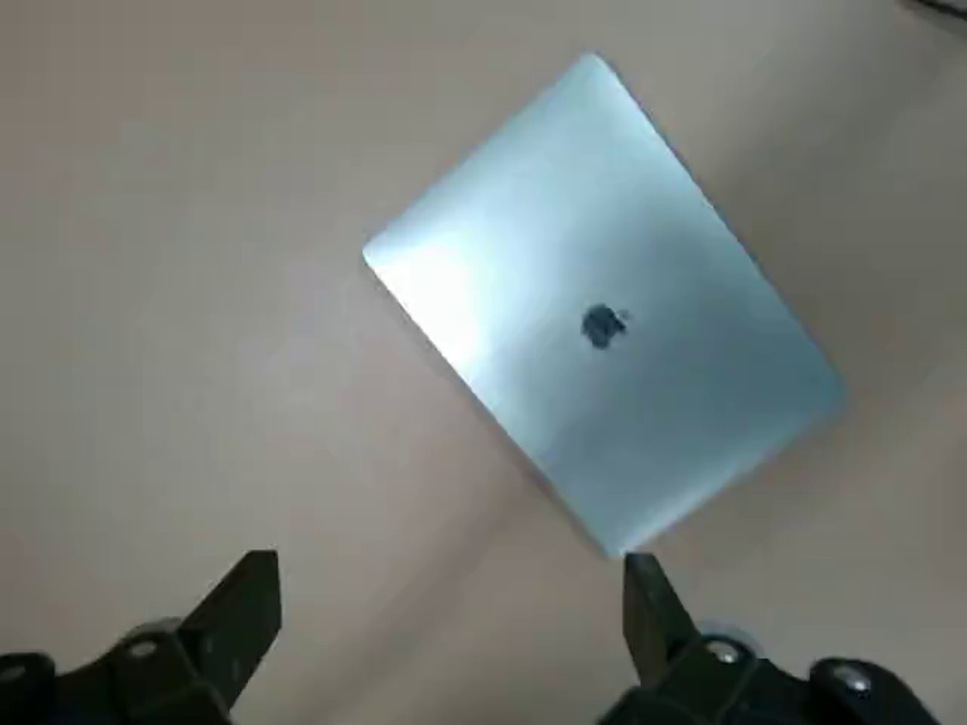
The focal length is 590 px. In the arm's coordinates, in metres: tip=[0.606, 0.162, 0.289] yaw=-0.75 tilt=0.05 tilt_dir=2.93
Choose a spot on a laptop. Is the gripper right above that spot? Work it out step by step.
Laptop: at (605, 302)
Going straight down, the gripper lands at: (499, 379)
Offset right in the picture ≈ 0.076 m
Offset up in the picture ≈ 0.057 m
Picture right, in the arm's axes = (cos(yaw), sin(yaw)) = (cos(-0.75), sin(-0.75)) = (0.732, -0.682)
Picture up, in the arm's axes = (-sin(yaw), cos(yaw)) = (0.682, 0.732)
Move = offset right × picture right + offset up × picture up = 0.076 × (0.732, -0.682) + 0.057 × (0.682, 0.732) = (0.095, -0.010) m
Goal = tip + move = (0.606, 0.162) + (0.095, -0.010) = (0.701, 0.152) m
Length of the move = √(0.095² + (-0.010)²) = 0.096 m
Lined up (within 0.02 m)? 0.096 ≥ 0.02, so no
